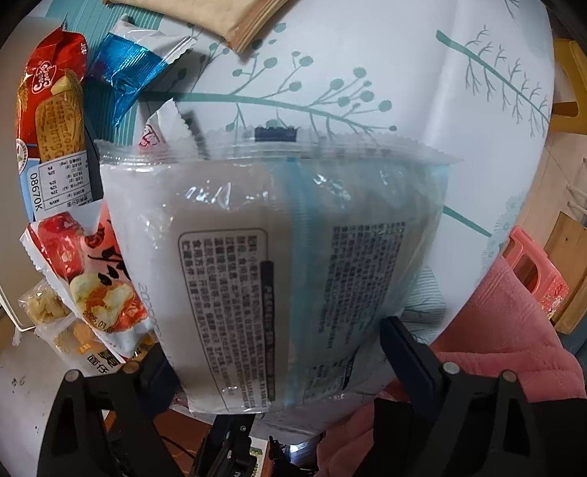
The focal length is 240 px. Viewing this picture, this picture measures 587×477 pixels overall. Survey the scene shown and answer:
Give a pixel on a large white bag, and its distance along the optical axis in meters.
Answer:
[274, 256], 0.060 meters

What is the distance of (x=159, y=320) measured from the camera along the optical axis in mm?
60

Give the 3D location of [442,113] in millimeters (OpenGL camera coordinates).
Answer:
(55, 47, -66)

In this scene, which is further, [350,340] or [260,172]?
[350,340]

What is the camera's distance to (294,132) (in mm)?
80

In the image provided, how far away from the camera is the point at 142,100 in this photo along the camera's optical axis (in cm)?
7.6

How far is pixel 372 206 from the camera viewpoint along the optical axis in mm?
64

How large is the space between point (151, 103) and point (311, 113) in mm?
69

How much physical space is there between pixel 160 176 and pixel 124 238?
0.022 metres

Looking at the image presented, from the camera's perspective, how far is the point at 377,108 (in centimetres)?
7.0

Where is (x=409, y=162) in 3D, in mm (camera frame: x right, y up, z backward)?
(41, 27, -73)

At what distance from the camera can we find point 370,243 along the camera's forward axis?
0.225 feet

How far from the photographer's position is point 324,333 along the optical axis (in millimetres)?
82

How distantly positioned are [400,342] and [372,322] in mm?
15

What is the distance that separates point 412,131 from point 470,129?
2.6 centimetres

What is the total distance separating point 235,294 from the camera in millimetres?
62

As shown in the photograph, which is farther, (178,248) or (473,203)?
(473,203)
